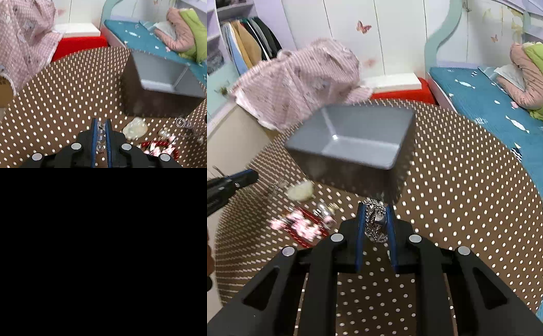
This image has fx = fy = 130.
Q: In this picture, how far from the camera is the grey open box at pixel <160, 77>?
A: 0.262 m
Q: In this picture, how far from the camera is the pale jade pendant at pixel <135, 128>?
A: 0.175 m
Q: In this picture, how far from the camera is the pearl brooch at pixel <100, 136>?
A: 0.116 m
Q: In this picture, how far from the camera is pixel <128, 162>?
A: 0.062 m
